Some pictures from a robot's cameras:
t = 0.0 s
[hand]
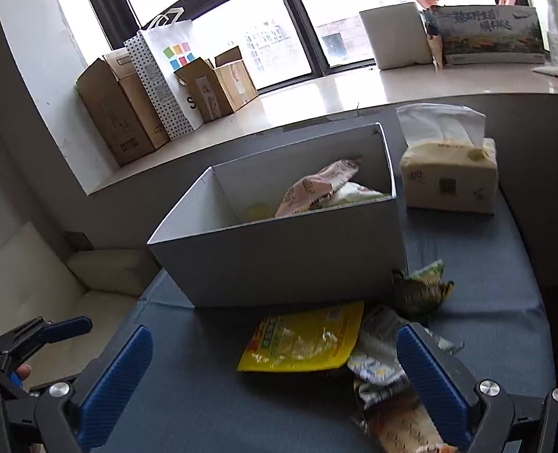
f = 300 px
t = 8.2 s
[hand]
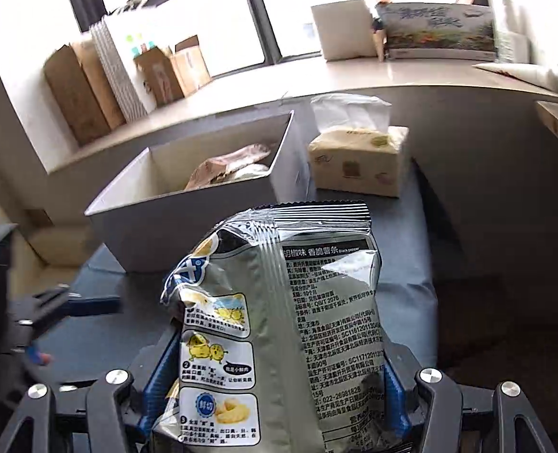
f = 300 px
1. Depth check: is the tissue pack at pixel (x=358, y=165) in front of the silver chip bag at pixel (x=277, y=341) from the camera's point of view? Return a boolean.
false
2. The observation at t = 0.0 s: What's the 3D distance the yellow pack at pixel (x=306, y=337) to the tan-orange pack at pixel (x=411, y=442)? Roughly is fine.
14 centimetres
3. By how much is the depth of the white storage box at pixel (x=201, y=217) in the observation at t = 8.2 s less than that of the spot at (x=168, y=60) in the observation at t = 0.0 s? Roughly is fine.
48 centimetres
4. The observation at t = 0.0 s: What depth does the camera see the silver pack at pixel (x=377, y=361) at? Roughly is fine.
21 centimetres
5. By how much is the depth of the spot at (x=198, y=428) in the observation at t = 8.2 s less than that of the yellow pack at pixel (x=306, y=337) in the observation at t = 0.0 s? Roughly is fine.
20 centimetres
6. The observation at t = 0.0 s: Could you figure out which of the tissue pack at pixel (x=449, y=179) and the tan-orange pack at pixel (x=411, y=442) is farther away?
the tissue pack
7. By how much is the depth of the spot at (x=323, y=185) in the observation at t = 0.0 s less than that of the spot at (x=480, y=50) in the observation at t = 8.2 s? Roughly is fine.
24 centimetres
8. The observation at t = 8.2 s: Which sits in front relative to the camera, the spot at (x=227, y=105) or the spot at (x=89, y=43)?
the spot at (x=227, y=105)
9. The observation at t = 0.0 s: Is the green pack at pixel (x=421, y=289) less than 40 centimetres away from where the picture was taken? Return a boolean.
true
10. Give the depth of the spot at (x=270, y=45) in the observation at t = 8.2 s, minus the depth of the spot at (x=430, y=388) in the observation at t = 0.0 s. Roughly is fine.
83 centimetres
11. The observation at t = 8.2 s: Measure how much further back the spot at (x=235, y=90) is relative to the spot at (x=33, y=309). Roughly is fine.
52 centimetres
